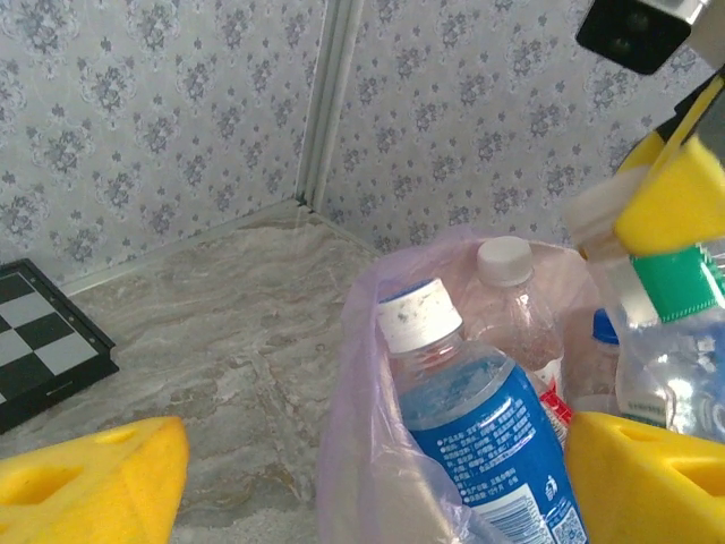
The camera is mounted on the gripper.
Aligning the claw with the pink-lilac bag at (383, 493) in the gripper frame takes 0.3cm to the right and 5.8cm down.
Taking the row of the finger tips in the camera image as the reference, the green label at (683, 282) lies above it.
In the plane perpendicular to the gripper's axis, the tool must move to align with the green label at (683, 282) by 11.0cm to the right and 0.1cm up.
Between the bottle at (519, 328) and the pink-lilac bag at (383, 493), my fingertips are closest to the pink-lilac bag.
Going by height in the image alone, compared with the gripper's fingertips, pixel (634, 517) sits lower.
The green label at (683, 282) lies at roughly 15.6cm from the camera.
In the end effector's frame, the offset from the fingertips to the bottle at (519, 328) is 9.0cm to the right, 7.7cm down and 16.5cm forward.
